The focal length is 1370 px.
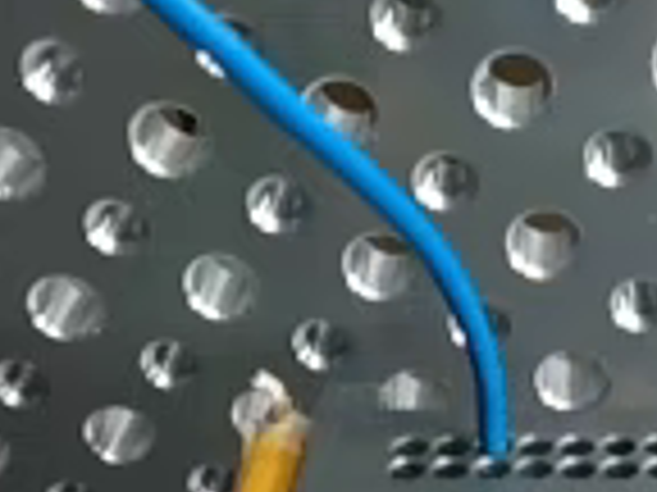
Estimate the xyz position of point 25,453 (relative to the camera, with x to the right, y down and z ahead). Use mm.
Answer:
(-40, 28, 190)

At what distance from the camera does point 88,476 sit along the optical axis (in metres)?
0.190

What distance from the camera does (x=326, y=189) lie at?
16.1 centimetres

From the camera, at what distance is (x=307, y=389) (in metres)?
0.177

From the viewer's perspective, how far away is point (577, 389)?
172 millimetres

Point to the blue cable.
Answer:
[225,52]

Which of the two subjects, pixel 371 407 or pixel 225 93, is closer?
pixel 371 407

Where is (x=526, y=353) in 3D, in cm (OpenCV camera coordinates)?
(2.5, 1.3, 16.9)

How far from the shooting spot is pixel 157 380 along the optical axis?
0.180 m

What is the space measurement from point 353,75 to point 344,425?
0.045m

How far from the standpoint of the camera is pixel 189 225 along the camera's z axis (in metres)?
0.167

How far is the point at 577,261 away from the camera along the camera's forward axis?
16.1cm

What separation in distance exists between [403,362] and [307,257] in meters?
0.019

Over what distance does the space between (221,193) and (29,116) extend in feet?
0.075

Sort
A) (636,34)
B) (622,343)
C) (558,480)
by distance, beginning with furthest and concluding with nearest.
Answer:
(622,343) → (636,34) → (558,480)

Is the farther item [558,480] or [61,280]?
[61,280]

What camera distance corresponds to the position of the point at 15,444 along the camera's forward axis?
18.9 cm
